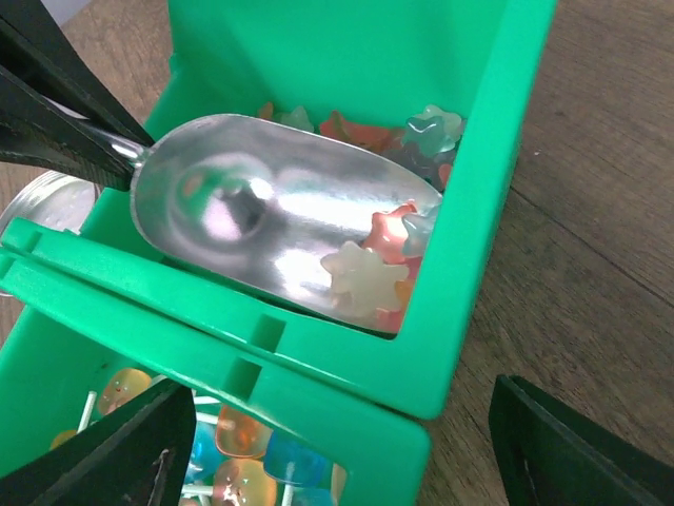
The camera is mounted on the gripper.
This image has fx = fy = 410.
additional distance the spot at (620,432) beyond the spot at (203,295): 0.028 m
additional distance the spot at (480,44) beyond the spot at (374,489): 0.063 m
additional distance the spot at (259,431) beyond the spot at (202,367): 0.063 m
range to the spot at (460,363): 0.141 m
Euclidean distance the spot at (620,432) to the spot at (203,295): 0.123 m
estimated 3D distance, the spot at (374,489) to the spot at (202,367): 0.040 m
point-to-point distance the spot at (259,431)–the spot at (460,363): 0.074 m
